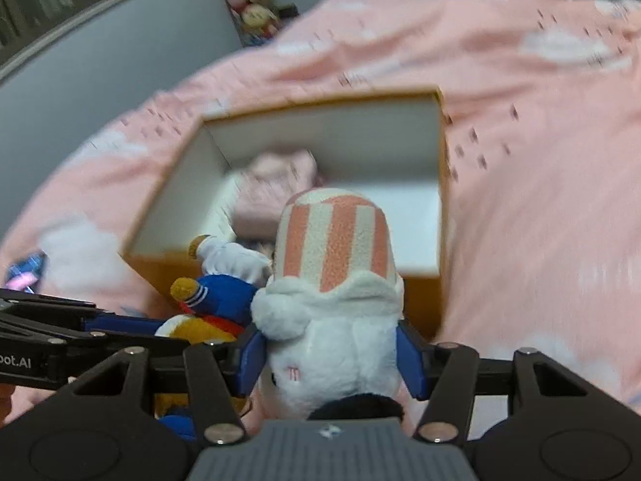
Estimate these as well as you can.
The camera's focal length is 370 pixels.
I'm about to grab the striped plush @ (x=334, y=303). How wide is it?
approx. 5.9 cm
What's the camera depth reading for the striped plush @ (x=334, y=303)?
approx. 12.8 cm
